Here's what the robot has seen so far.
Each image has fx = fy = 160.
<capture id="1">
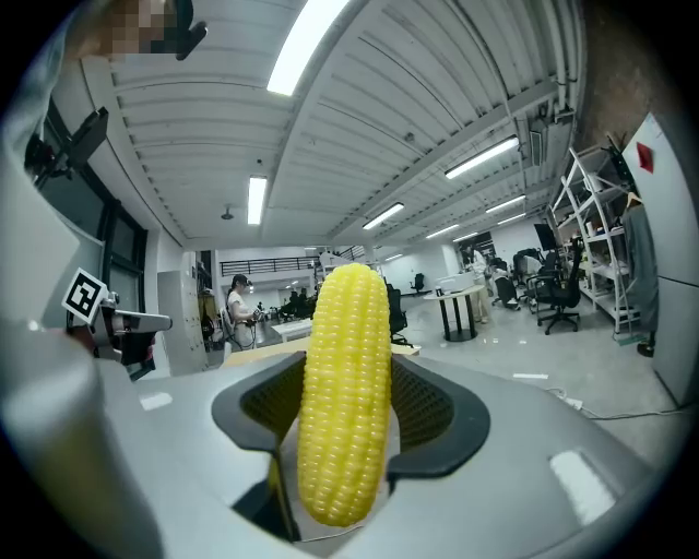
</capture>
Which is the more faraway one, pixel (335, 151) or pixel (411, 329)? pixel (411, 329)
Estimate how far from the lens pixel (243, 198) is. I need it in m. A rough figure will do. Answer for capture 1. ~2.2 m
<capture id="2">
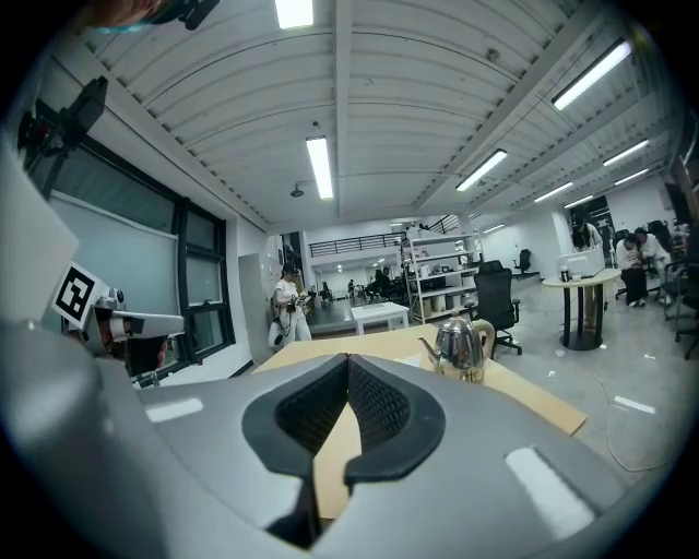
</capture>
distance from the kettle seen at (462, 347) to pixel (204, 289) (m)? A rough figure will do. ~2.9 m
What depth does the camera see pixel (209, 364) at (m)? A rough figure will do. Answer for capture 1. ~2.4 m
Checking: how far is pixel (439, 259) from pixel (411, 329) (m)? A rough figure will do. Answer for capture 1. ~2.5 m
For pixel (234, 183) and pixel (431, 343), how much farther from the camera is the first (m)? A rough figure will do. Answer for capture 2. ~1.3 m
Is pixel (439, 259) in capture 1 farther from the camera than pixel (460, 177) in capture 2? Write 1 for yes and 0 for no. 1
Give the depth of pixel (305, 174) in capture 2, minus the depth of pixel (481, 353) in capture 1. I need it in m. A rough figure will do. 0.6 m
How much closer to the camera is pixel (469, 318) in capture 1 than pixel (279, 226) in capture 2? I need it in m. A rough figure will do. 1.6 m
